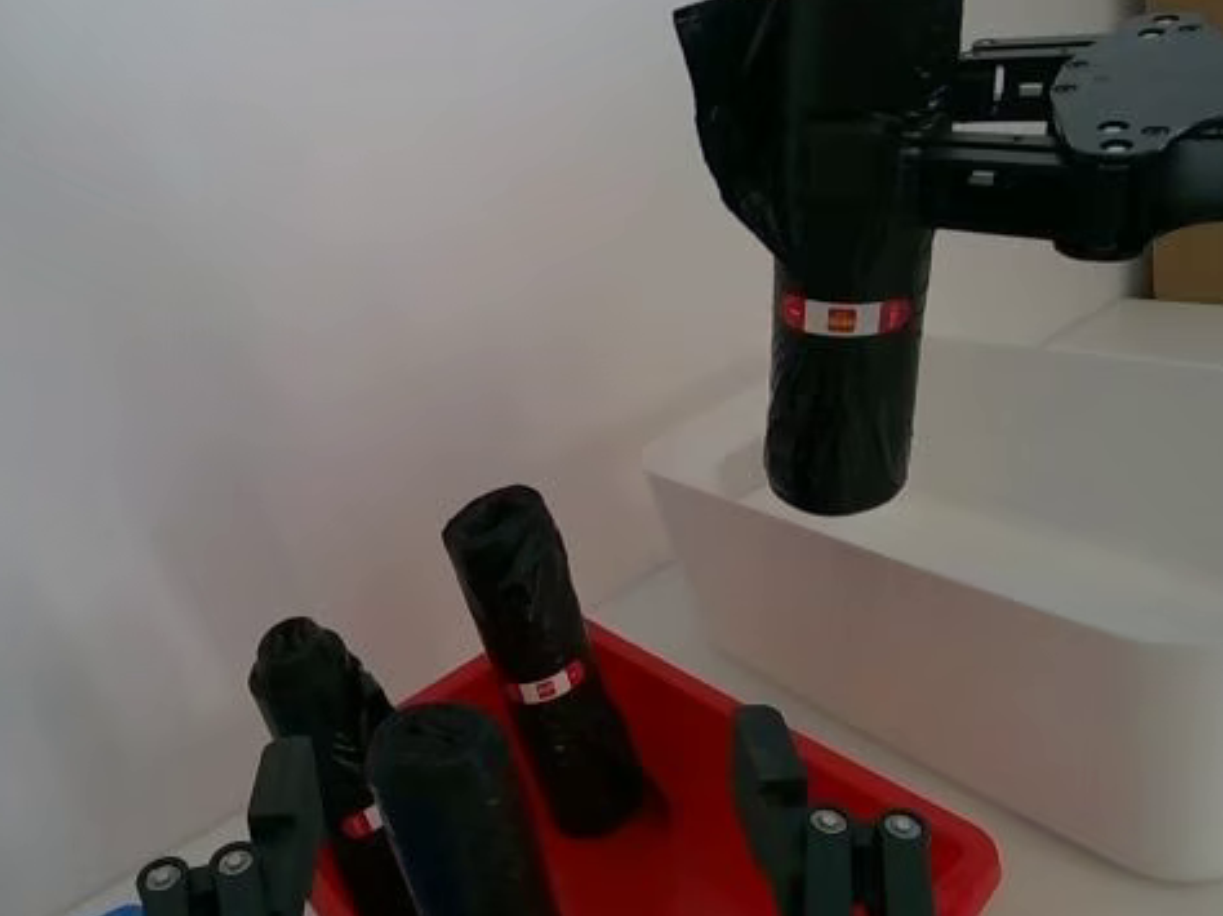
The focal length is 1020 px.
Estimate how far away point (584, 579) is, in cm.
62.3
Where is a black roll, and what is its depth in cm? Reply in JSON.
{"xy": [504, 540], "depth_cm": 39.3}
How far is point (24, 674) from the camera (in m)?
0.47
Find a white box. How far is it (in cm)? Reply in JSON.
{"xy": [1064, 617], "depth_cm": 32.6}
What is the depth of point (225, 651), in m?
0.52
